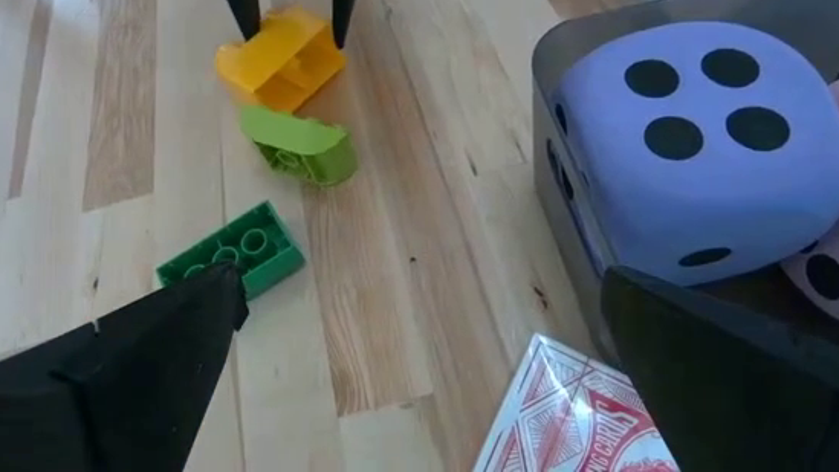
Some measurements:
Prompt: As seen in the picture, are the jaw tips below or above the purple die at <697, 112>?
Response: below

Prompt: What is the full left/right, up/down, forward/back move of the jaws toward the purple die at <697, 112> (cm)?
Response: right by 9.6 cm, up by 2.5 cm and forward by 6.9 cm

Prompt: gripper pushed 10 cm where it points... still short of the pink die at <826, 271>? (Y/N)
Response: N

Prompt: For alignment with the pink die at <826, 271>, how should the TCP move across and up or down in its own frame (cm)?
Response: right by 15.6 cm and down by 3.3 cm

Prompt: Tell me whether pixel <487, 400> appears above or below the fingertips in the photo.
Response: below

